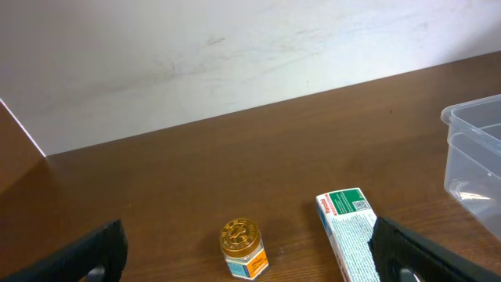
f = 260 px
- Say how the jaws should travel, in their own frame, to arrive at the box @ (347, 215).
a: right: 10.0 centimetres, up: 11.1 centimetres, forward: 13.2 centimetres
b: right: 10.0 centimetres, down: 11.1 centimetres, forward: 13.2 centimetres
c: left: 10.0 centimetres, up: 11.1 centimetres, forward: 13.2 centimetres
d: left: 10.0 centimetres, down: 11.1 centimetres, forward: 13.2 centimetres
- b
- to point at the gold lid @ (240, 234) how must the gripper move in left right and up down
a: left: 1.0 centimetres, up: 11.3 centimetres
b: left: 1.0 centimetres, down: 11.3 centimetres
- b
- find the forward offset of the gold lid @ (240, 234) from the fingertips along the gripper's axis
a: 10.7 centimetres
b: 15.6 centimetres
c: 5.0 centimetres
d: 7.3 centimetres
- a
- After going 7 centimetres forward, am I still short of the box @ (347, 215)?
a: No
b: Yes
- b
